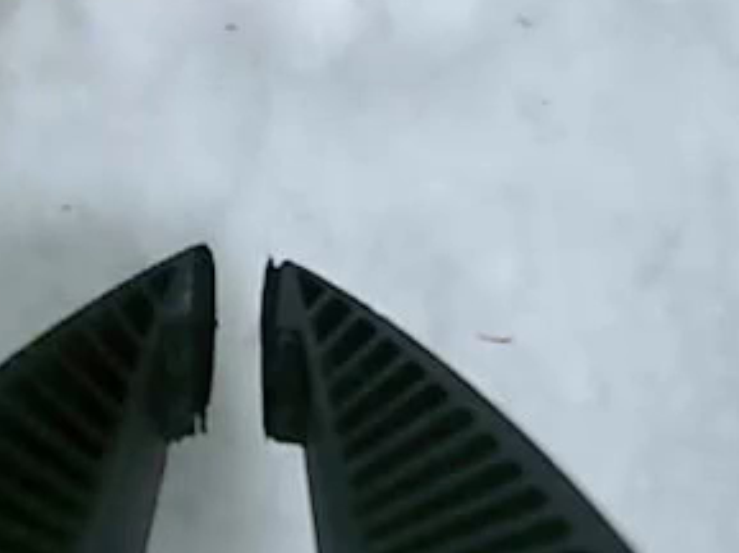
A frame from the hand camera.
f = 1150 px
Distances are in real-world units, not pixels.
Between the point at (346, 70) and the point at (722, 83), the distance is 0.063 meters.
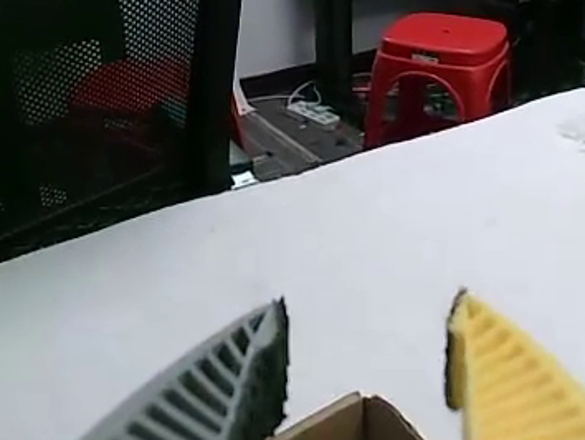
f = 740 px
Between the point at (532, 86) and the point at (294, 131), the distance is 0.852 meters.
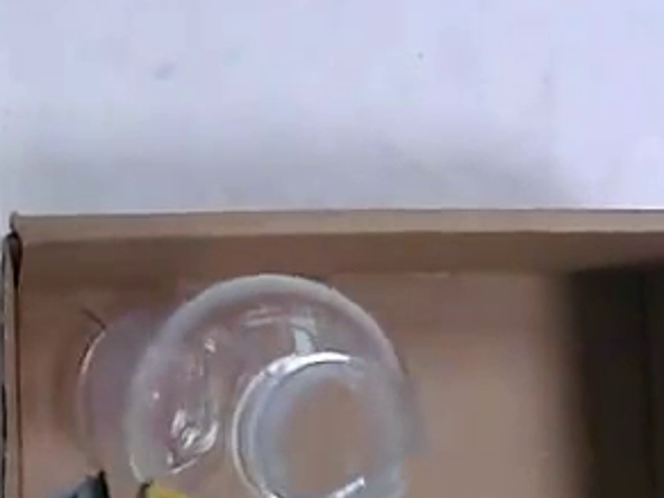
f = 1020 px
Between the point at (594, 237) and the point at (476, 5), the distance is 0.085 meters.
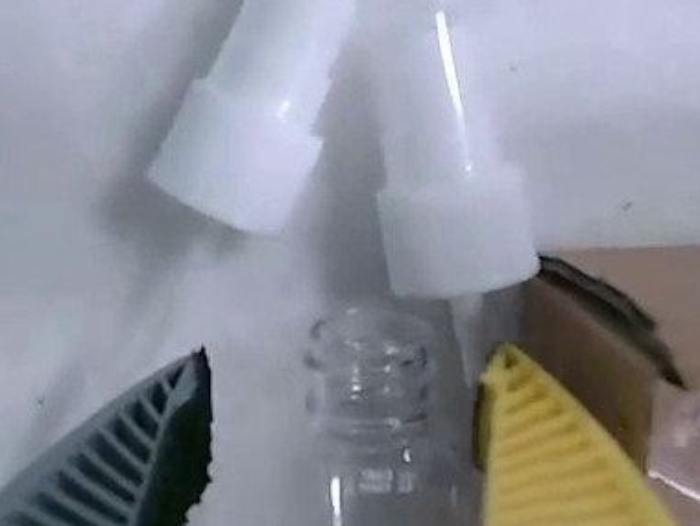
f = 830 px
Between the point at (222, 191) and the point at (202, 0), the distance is 0.034 meters.
